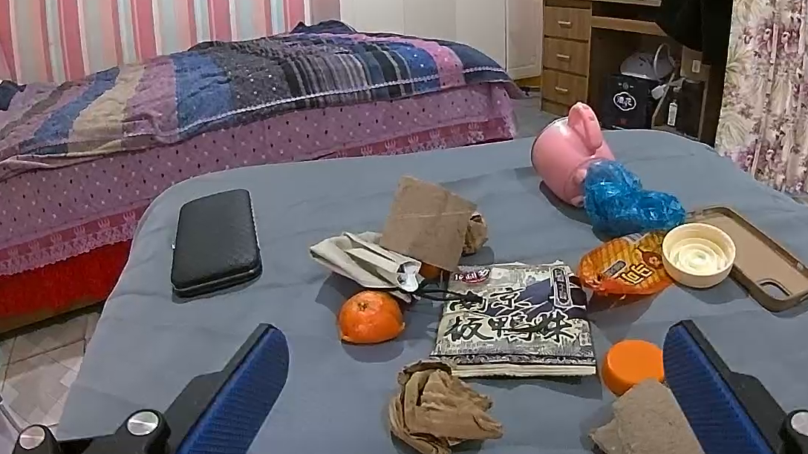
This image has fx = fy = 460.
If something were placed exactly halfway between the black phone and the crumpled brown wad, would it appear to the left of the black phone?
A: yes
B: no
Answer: B
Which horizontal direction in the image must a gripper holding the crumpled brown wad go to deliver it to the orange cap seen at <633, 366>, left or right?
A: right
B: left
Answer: A
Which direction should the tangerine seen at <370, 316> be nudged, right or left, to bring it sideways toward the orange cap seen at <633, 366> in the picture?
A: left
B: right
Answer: B
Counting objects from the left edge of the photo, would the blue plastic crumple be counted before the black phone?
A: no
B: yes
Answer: A
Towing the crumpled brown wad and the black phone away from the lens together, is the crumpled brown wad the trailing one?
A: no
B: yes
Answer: B
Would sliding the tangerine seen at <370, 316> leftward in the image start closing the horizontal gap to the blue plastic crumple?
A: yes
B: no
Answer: B
